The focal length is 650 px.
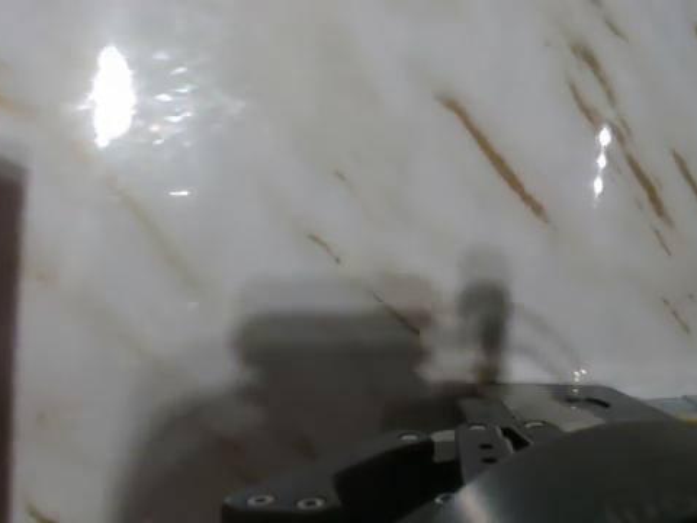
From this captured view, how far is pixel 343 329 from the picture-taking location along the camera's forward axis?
0.335 metres

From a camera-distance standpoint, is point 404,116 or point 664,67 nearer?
point 404,116

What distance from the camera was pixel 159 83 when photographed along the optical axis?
306 mm

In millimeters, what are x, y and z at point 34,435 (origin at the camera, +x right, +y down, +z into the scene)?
(-144, 80, 308)

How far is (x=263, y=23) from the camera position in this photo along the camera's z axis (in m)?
0.314

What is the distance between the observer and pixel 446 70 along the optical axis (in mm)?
335

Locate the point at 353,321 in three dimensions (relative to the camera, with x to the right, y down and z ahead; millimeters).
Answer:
(3, 31, 335)

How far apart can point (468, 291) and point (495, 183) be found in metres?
0.059

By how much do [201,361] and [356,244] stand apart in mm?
95

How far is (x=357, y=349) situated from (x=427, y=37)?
0.162 metres

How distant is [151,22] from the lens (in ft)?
0.996

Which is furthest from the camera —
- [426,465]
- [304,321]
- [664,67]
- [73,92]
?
[664,67]

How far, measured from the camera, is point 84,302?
1.010 ft

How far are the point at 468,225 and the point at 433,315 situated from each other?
0.167 ft

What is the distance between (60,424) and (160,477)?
0.052m

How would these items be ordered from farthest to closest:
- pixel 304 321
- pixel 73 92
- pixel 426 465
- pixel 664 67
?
pixel 664 67
pixel 304 321
pixel 73 92
pixel 426 465

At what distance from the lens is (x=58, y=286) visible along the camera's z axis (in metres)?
0.305

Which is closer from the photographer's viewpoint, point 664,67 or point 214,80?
point 214,80

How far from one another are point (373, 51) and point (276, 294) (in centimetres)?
12.9

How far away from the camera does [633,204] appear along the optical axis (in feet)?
1.193

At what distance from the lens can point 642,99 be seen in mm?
360

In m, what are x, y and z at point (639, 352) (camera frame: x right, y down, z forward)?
(0.167, 0.052, 0.372)

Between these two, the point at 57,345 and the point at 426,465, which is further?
the point at 57,345
